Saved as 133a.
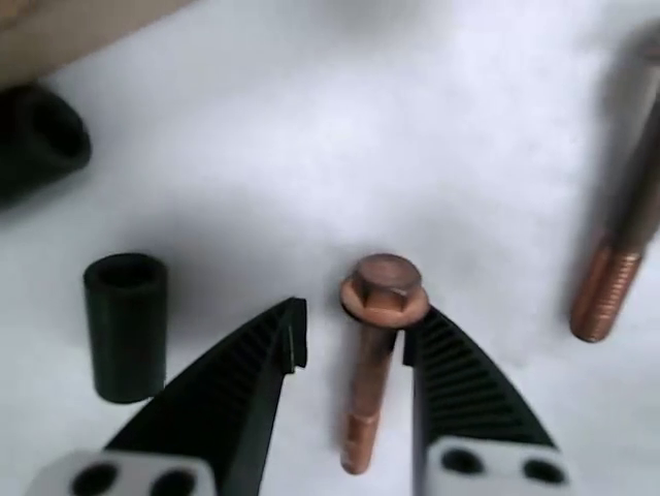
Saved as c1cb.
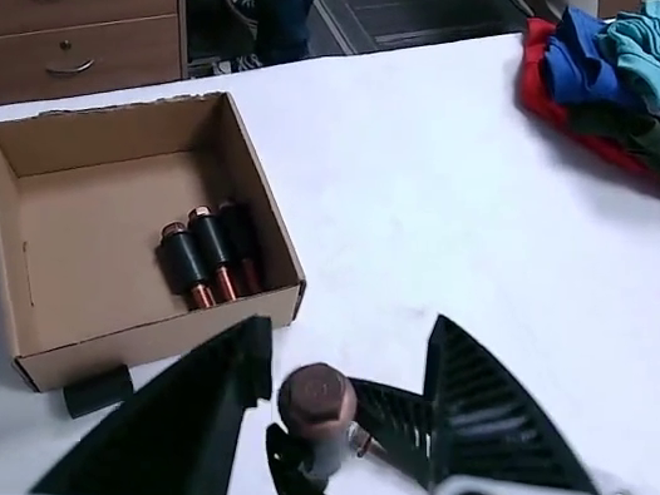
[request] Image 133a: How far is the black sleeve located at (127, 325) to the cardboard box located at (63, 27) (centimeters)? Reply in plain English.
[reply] The distance is about 6.2 cm.
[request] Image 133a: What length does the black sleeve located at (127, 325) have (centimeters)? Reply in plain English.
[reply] Approximately 3.9 cm.
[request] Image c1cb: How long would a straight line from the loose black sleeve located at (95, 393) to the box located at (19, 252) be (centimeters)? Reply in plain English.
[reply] Close to 10.2 cm.
